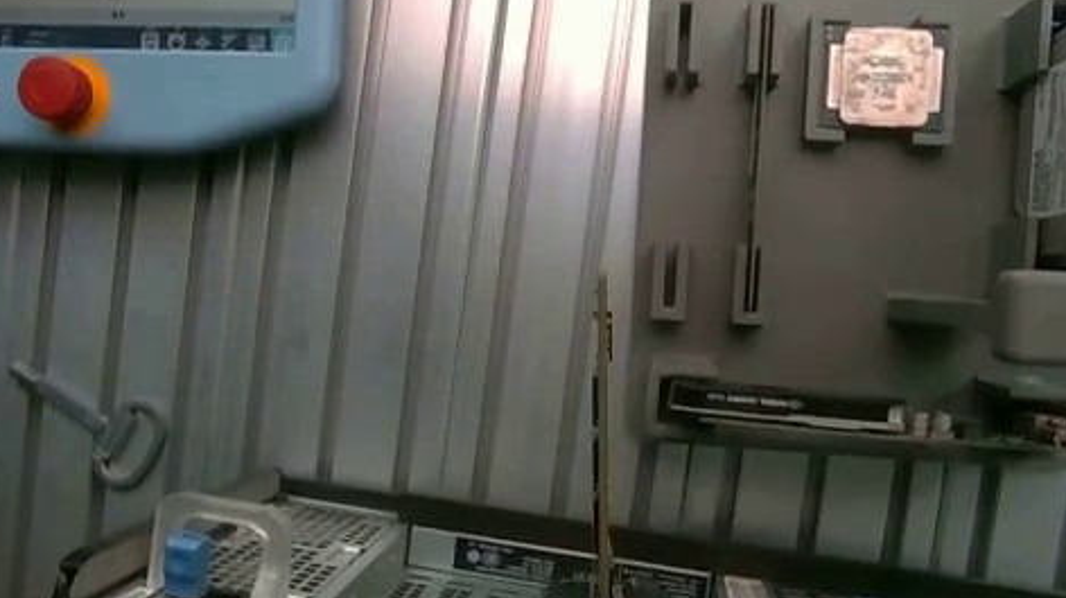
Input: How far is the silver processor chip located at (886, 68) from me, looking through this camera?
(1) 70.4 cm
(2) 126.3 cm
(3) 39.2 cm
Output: 3
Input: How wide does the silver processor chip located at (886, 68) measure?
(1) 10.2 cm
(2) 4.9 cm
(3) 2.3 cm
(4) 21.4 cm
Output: 2
